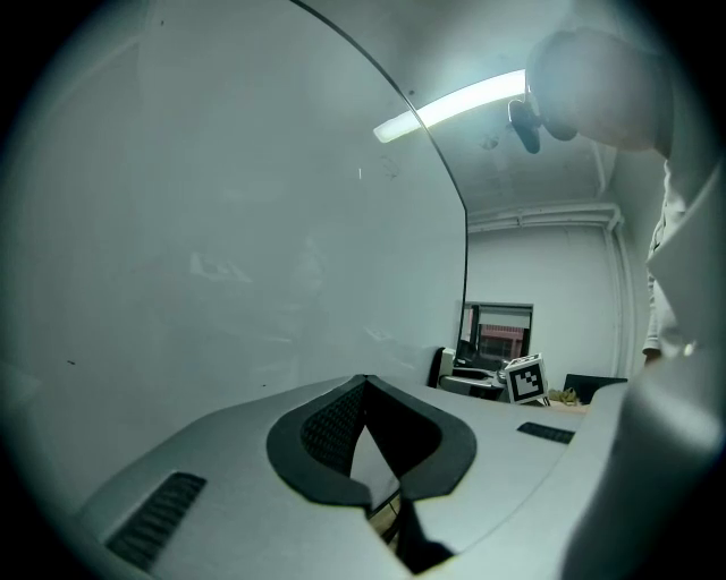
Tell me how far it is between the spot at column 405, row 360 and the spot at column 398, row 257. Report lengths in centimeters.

15.1 cm

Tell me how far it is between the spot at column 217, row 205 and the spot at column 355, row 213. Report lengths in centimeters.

11.8 cm

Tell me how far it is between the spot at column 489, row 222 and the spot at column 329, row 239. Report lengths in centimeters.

268.8 cm

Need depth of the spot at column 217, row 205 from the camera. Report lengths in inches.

3.1 in

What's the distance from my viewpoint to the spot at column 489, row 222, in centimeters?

195.7 cm

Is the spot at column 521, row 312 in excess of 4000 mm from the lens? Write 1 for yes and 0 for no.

0

